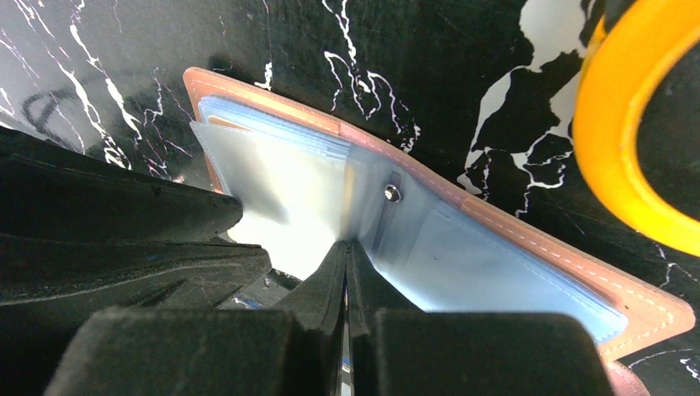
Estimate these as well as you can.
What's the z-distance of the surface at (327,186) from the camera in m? approximately 0.128 meters
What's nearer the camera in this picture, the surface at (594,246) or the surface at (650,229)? the surface at (650,229)
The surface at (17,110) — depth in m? approximately 0.255 meters
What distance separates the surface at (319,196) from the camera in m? approximately 0.135 meters
